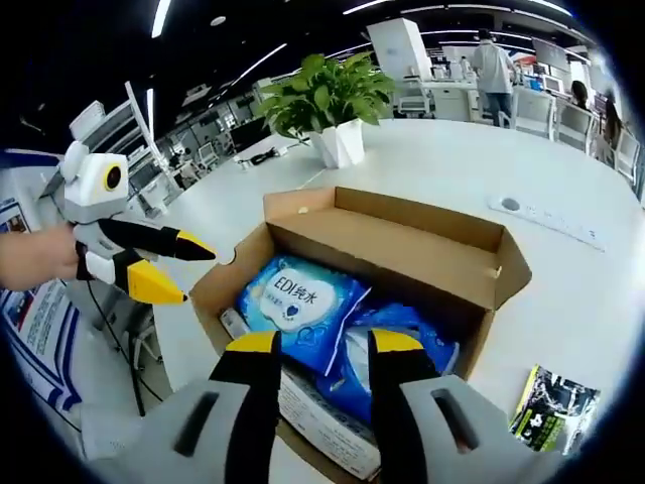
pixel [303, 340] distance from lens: 8 inches.
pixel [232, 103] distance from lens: 198 inches.
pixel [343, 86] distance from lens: 17 inches.
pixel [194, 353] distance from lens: 10 inches.
